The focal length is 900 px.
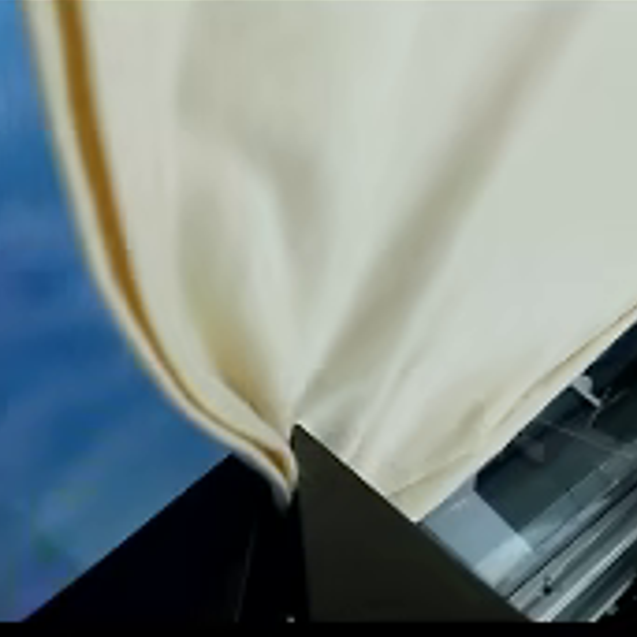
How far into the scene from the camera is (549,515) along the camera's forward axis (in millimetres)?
430

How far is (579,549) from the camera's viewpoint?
0.533 m

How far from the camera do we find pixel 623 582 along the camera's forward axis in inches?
27.28

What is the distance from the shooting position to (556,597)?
504 mm
